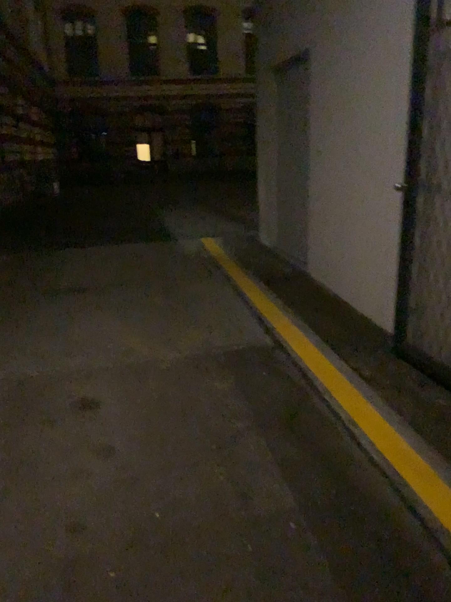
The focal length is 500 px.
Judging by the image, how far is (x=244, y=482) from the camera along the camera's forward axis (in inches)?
88.3

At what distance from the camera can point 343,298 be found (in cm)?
436

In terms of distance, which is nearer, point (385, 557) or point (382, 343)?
point (385, 557)

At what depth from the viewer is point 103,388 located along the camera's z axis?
3.16 metres

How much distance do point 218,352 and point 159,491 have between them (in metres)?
1.50

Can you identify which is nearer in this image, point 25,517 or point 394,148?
point 25,517

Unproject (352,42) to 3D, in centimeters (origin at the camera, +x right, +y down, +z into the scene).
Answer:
(99, -195, 384)

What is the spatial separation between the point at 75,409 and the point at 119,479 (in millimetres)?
766

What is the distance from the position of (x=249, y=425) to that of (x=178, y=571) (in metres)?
1.00

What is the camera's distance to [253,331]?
3.95 m

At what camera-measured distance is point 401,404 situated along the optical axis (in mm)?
2711

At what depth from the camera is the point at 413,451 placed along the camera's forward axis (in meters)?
2.32

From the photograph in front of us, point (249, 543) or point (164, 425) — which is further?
point (164, 425)

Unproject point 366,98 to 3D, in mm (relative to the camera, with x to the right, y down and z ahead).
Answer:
(1053, -1450, 3680)

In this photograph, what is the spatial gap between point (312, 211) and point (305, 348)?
6.43ft

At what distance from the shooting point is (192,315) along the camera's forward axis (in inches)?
170

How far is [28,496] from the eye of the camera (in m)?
2.21

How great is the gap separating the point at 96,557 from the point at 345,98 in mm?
3670

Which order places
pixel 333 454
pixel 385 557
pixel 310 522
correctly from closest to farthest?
pixel 385 557 → pixel 310 522 → pixel 333 454

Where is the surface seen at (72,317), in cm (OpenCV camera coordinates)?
(-135, 20, 441)

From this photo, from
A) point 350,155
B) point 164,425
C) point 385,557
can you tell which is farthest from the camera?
point 350,155

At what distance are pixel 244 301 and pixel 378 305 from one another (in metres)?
1.30

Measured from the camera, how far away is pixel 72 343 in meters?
3.87
